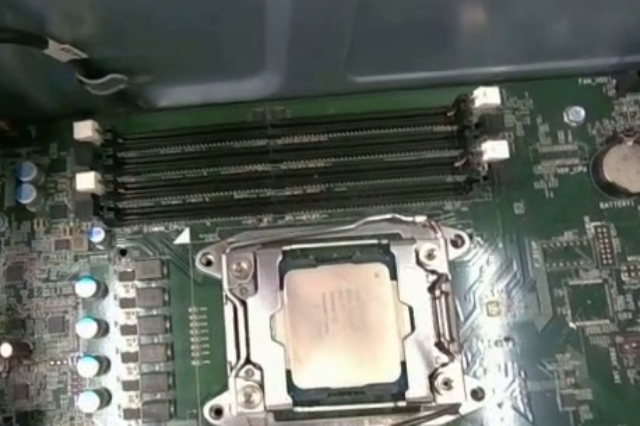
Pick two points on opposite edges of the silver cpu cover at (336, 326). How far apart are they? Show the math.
Physical size ≈ 8.2 cm
Opposite edges: (226, 336), (454, 317)
Size in pixels = √((454 − 226)² + (336 − 317)²) = 229 px
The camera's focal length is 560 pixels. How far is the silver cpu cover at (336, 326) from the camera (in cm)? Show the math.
Distance from the camera = focal length × physical size / size in pixels = 560 × 8.2 / 229 = 20.1 cm
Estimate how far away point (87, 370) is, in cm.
19.8
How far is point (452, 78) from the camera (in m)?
0.21
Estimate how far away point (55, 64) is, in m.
0.19
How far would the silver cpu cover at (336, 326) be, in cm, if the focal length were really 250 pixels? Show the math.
Distance from the camera = focal length × physical size / size in pixels = 250 × 8.2 / 229 = 9.0 cm
